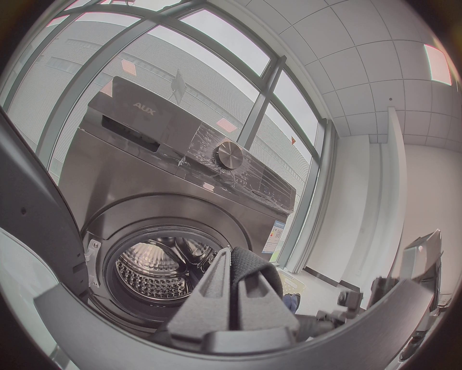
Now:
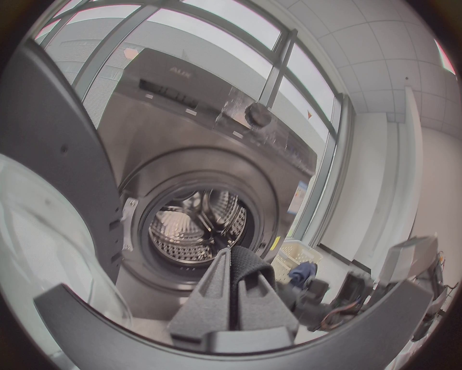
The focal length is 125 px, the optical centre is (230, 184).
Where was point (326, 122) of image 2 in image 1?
[309, 147]
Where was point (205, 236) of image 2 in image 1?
[180, 269]
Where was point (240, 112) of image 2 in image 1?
[207, 154]
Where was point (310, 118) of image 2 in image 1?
[294, 143]
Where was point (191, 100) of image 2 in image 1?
[153, 142]
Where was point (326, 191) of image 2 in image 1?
[310, 214]
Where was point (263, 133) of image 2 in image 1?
[232, 176]
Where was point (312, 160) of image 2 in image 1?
[289, 198]
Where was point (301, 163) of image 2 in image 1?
[277, 203]
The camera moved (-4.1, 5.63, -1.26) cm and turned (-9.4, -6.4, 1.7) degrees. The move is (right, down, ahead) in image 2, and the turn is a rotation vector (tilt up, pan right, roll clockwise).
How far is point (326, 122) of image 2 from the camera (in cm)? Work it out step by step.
Same point in image 1: (309, 147)
Lens distortion: too large to triangulate
Depth ≈ 157.2 cm
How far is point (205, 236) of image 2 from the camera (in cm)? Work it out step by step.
Same point in image 1: (180, 269)
Lens distortion: too large to triangulate
Depth ≈ 62.7 cm
